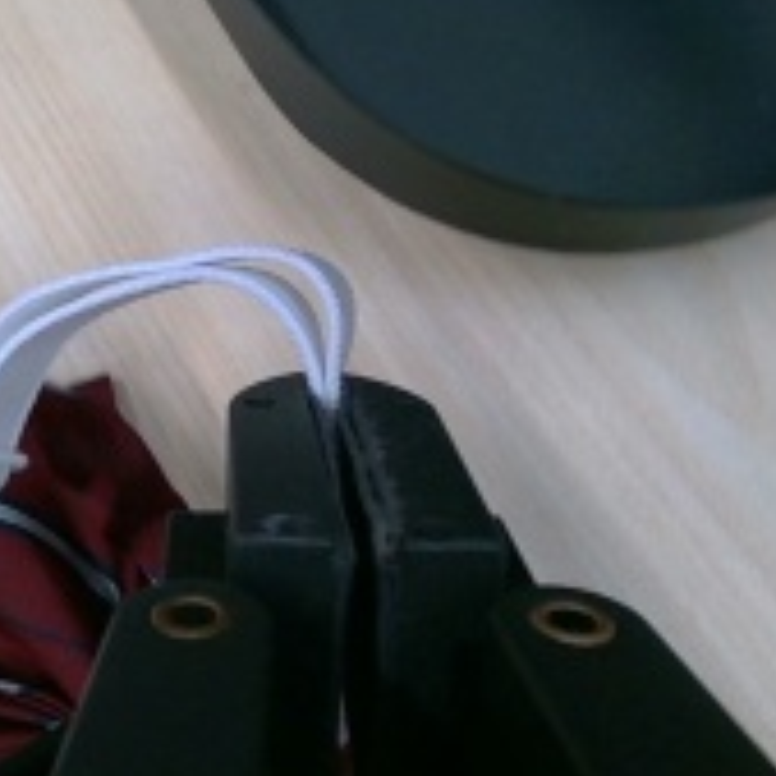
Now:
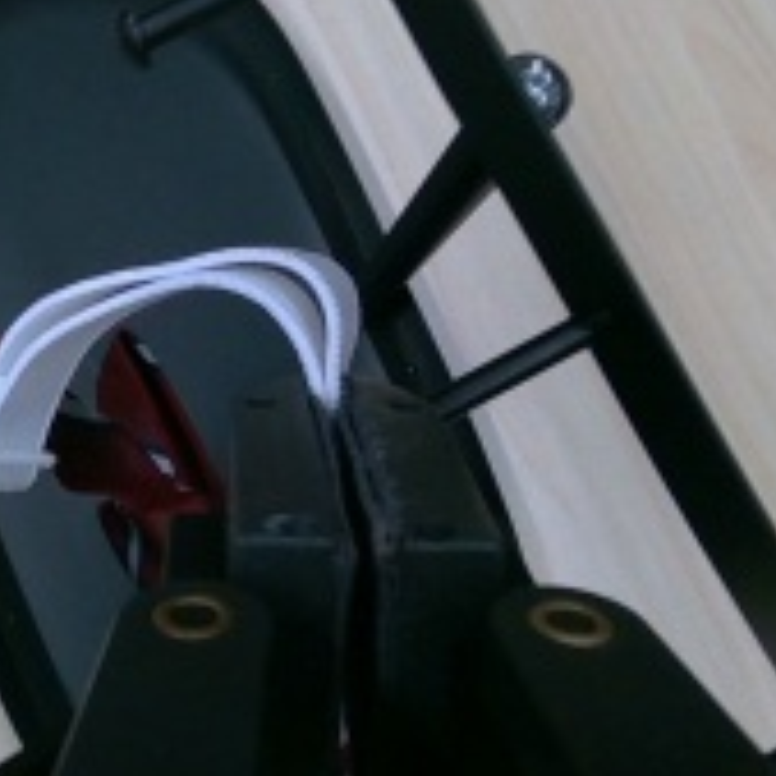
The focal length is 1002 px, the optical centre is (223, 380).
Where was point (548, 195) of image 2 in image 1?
moved
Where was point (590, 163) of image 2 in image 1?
out of view
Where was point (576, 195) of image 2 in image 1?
moved
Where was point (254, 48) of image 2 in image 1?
out of view
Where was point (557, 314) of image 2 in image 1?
out of view
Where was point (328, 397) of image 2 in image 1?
on the gripper
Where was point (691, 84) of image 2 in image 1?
out of view
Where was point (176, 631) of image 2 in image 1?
on the gripper
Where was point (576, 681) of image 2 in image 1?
on the gripper
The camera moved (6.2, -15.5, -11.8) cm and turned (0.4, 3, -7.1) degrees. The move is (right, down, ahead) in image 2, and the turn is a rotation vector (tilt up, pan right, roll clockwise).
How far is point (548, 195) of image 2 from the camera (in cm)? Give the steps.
In image 1: it moved, so can't triangulate
Depth ≈ 13.6 cm
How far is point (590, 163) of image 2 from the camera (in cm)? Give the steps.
In image 1: out of view, so can't triangulate
Depth ≈ 33.3 cm
